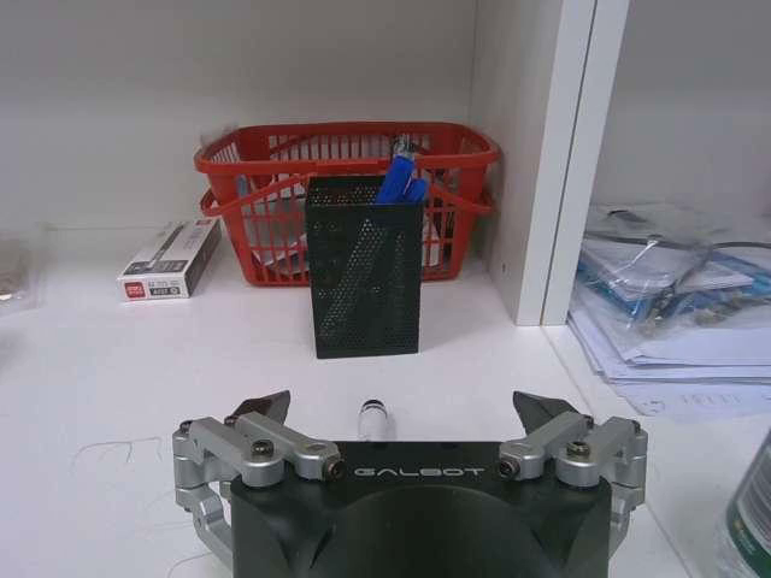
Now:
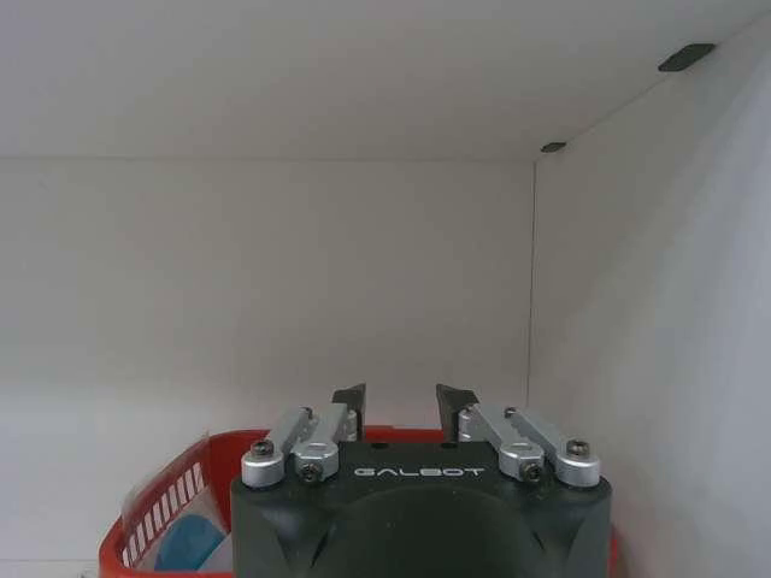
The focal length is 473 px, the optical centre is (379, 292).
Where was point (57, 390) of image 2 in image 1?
[115, 103]
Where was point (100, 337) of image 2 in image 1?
[139, 56]
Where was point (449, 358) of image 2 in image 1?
[412, 65]
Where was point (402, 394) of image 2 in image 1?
[377, 96]
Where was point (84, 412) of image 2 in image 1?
[139, 119]
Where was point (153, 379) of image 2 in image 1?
[187, 91]
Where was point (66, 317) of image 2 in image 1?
[108, 39]
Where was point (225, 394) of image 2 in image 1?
[243, 101]
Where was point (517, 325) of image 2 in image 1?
[464, 35]
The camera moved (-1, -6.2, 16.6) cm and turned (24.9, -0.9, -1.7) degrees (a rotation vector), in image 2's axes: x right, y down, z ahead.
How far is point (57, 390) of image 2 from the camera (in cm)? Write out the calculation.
In image 1: (115, 103)
Lens distortion: small
Corrected for the turn = (115, 103) rotated by (-24.9, 0.9, 1.7) degrees = (146, 311)
Disparity in x = 146 − 57 = 89 px
Pixels from centre = 146 − 379 = -233 px
Depth = (focal length × move right − pixels from centre × move ahead) ÷ disparity = (473 × (-1) − (-233) × 16.6) ÷ 89 = (-473 − (-3867.8)) ÷ 89 = 3394.8 ÷ 89 = 38.1 cm
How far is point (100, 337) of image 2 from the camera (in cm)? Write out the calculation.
In image 1: (139, 56)
Lens distortion: small
Corrected for the turn = (139, 56) rotated by (-24.9, 0.9, 1.7) degrees = (177, 274)
Disparity in x = 177 − 100 = 77 px
Pixels from centre = 177 − 379 = -202 px
Depth = (focal length × move right − pixels from centre × move ahead) ÷ disparity = (473 × (-1) − (-202) × 16.6) ÷ 77 = (-473 − (-3353.2)) ÷ 77 = 2880.2 ÷ 77 = 37.4 cm
